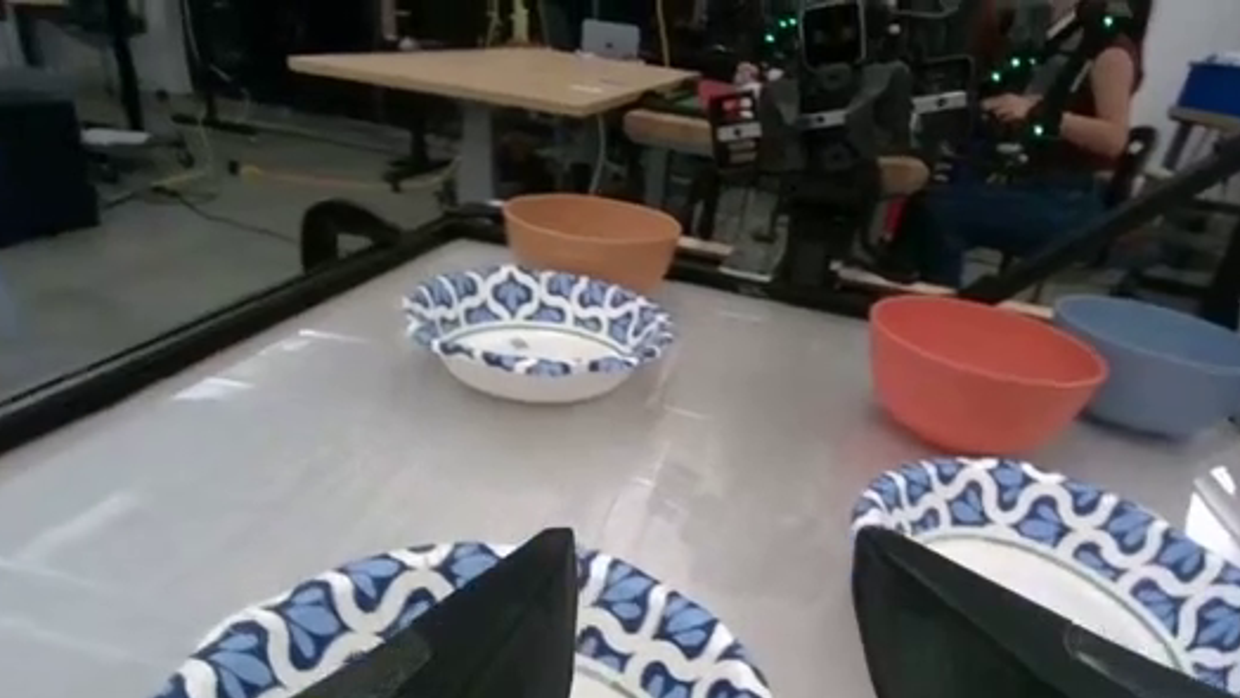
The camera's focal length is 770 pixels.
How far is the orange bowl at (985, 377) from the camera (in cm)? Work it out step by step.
Real size ≈ 14.3 cm
Edge pixels: (872, 356), (1087, 404)
Size in pixels = √((1087 - 872)² + (404 - 356)²) = 220 px
Depth = focal length × real size / size in pixels = 770 × 14.3 / 220 = 50.0 cm
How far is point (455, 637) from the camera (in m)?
0.072
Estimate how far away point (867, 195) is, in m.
0.623
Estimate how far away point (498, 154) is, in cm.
283.2
